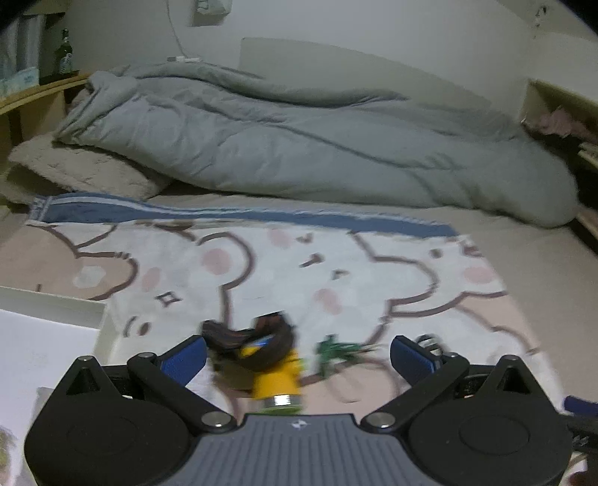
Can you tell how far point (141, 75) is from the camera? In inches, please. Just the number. 22.6
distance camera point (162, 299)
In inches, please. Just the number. 13.8
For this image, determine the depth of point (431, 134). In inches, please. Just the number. 27.3
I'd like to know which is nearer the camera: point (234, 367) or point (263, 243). point (234, 367)
